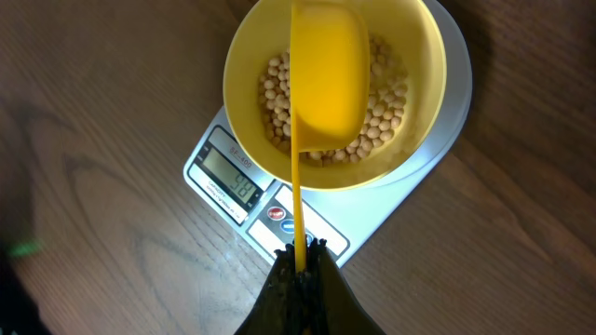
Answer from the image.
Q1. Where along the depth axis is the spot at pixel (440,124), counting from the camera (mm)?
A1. 187 mm

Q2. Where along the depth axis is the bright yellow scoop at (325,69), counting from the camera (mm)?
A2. 110 mm

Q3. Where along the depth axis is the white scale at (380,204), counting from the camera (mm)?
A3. 212 mm

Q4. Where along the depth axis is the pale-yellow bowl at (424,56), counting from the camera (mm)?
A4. 159 mm

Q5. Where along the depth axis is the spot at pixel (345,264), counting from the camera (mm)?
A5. 241 mm

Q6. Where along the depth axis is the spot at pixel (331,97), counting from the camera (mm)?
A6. 111 mm

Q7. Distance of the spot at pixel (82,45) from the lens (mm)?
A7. 310 mm

